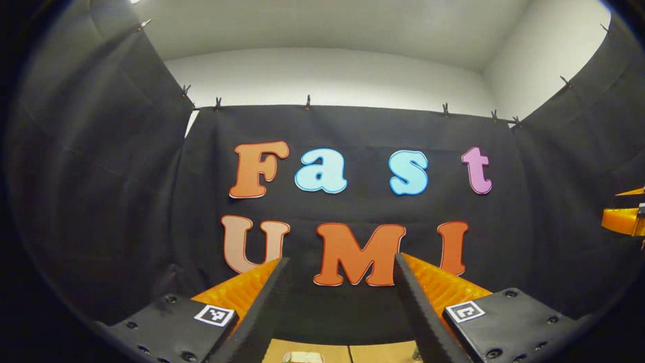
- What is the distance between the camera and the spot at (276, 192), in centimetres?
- Roughly 86.9 centimetres from the viewpoint.
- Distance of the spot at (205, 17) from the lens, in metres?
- Around 1.473 metres.
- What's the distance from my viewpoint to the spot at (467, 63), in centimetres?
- Close to 186.2 centimetres.
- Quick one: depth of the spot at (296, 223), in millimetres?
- Approximately 805 millimetres.
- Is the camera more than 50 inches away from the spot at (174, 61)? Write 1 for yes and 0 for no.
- 1
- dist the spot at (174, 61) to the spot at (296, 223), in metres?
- About 3.095 metres apart.
